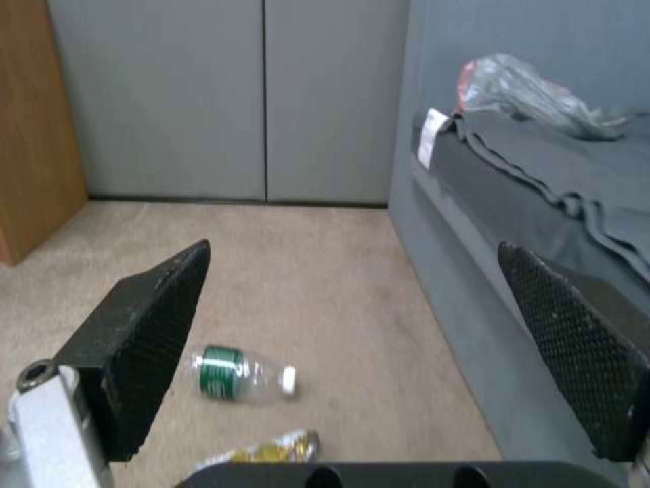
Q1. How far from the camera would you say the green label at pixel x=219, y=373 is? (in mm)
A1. about 521mm

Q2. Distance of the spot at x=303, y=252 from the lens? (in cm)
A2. about 89.9cm

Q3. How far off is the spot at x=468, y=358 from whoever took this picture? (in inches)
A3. about 22.5in

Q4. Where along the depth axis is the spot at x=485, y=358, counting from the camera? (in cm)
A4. about 52.1cm

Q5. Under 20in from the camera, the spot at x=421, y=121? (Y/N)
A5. N

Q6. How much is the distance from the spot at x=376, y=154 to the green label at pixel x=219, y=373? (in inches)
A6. about 30.3in

